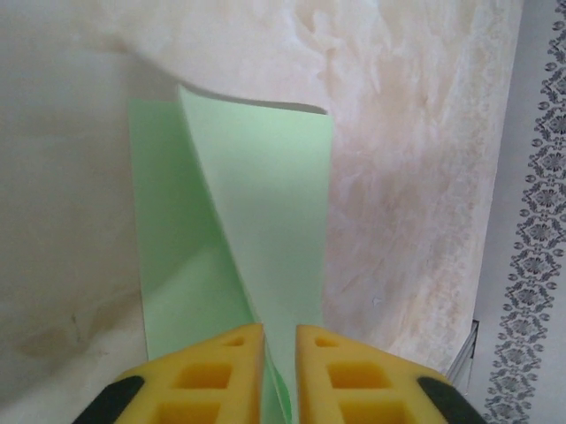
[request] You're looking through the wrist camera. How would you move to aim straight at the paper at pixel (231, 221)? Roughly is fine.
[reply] left: 2 cm, then up: 1 cm
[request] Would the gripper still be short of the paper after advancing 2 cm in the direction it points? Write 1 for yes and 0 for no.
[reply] 1
